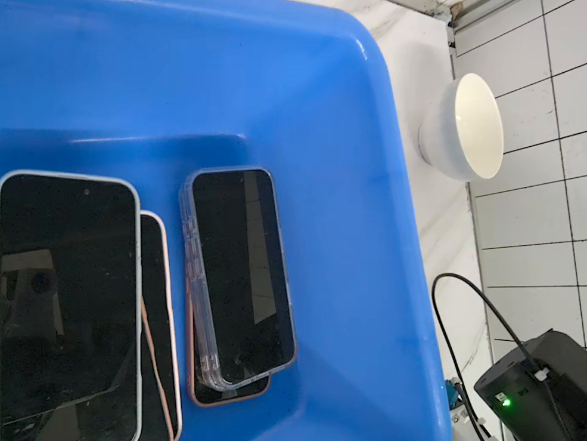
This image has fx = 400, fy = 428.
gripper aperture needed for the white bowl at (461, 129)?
11.2 cm.
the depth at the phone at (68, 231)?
22.9 cm.
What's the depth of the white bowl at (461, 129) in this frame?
48.5 cm.
